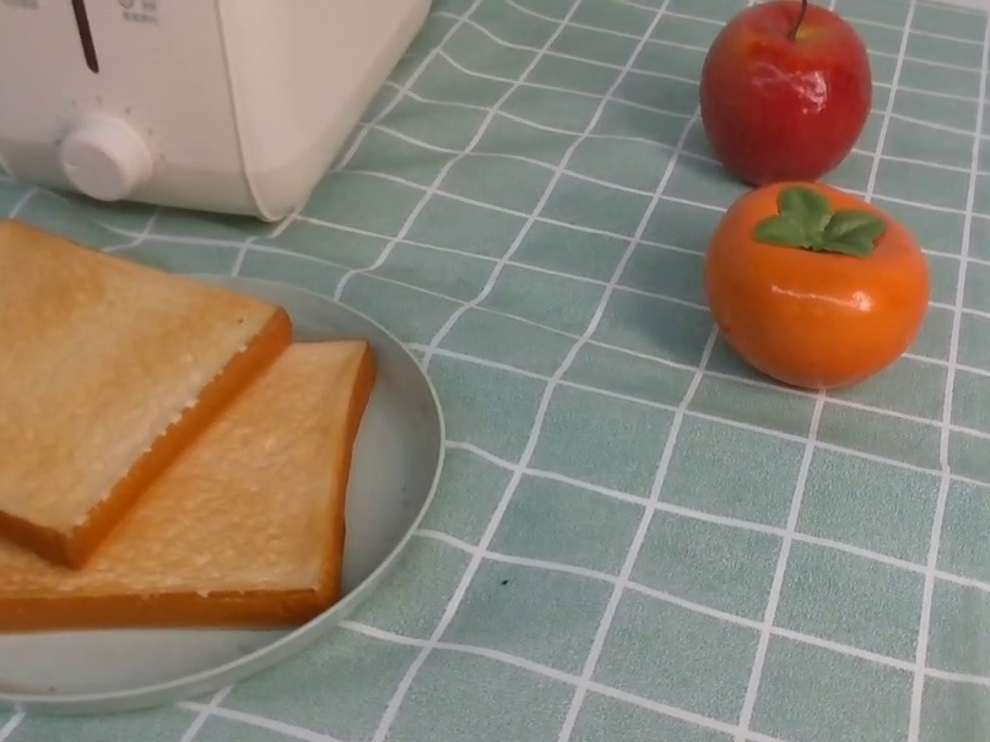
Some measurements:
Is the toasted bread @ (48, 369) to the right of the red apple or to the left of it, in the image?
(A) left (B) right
A
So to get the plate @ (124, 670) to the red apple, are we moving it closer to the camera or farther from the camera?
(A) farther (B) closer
A
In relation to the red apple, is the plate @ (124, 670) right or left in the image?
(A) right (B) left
B
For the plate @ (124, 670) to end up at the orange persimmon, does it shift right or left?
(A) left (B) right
B
